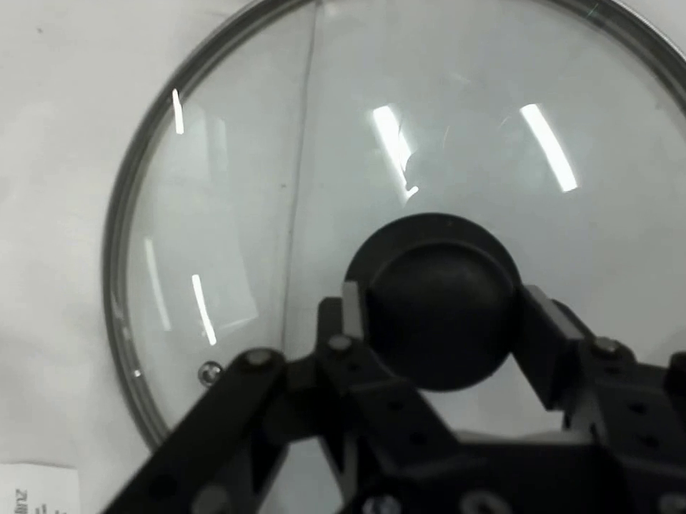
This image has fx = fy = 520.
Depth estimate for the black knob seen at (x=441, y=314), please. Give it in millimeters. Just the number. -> 156
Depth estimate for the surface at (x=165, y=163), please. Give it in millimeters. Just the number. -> 206
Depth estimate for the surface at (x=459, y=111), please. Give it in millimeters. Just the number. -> 197
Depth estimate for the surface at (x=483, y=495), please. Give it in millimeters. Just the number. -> 74
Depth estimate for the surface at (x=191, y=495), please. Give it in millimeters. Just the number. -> 81
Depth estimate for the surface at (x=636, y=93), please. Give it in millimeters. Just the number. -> 191
